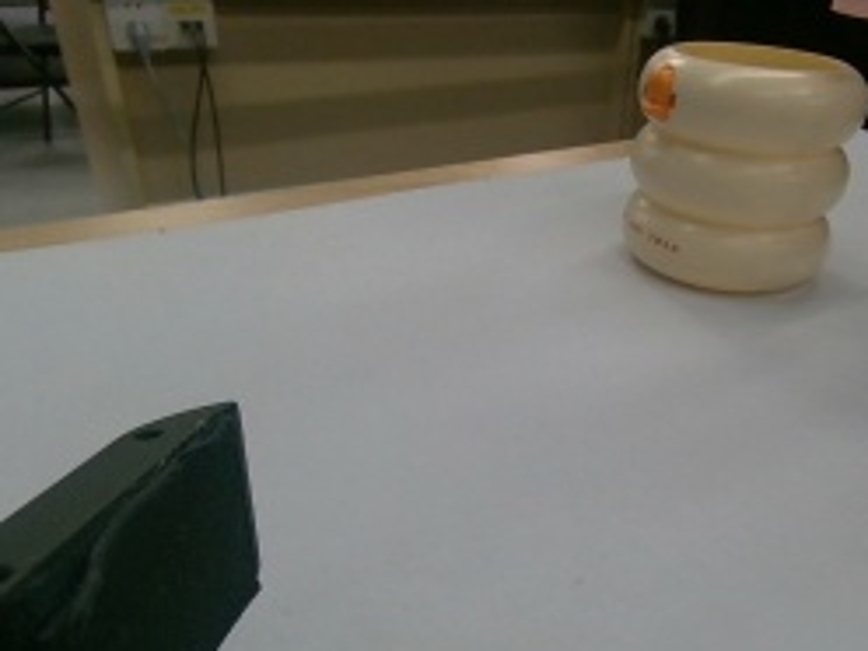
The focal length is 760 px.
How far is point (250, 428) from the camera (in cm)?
25.0
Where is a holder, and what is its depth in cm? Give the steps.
Position in the image: (747, 166)
Endpoints: (631, 154), (847, 181)
Apparent span = √((847 − 631)² + (181 − 154)²) = 218 px
Actual span ≈ 9.8 cm
Depth = focal length × actual span ÷ apparent span = 760 × 9.8 ÷ 218 = 34.2 cm
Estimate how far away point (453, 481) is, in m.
0.235
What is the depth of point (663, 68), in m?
0.333
